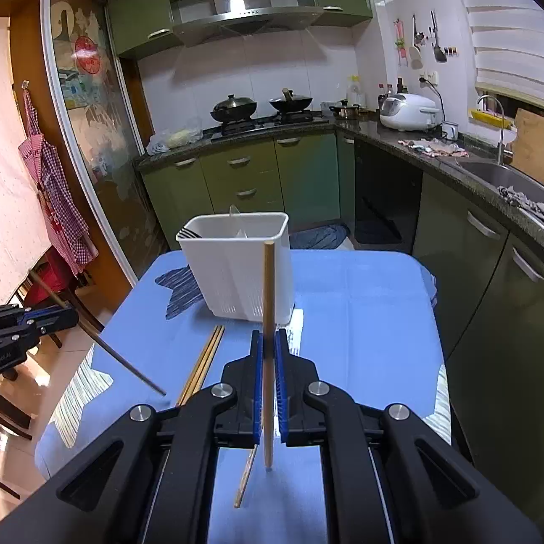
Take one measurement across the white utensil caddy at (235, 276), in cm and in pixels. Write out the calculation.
Actual size ≈ 16.5 cm
Edge pixels: (233, 212), (237, 319)
Apparent size = sqrt((237 - 233)^2 + (319 - 212)^2) = 107 px
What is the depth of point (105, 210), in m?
1.078
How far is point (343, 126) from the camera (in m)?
1.261
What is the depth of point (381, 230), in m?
1.195
